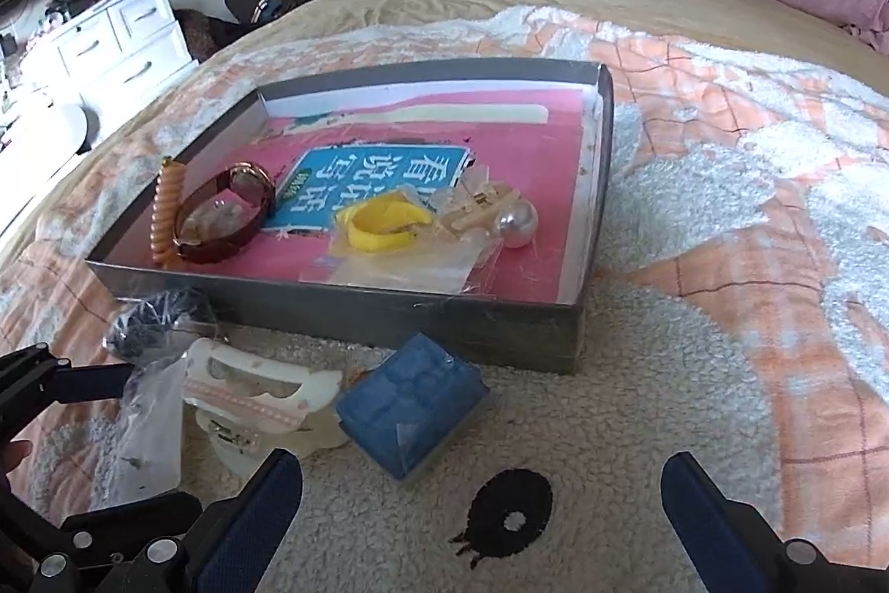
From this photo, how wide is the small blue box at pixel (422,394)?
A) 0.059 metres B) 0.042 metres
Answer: B
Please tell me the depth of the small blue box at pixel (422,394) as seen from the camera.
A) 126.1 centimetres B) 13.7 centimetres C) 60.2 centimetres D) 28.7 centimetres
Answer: B
